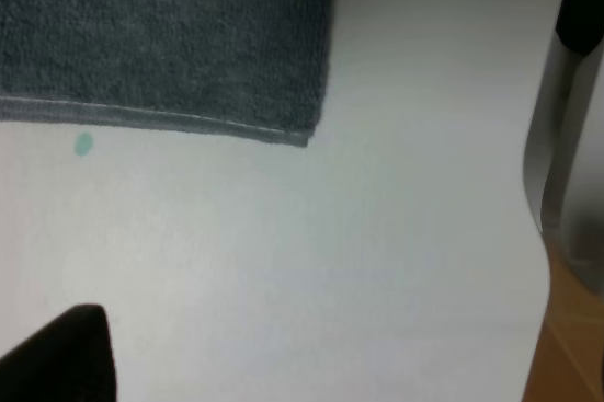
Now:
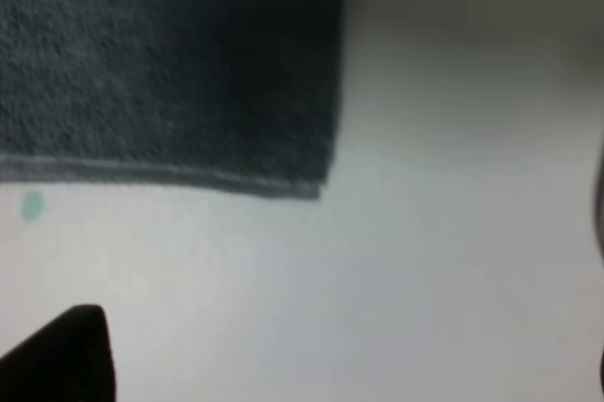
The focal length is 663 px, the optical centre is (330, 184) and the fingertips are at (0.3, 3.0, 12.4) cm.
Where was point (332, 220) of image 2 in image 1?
[320, 166]
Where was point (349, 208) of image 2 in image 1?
[334, 157]
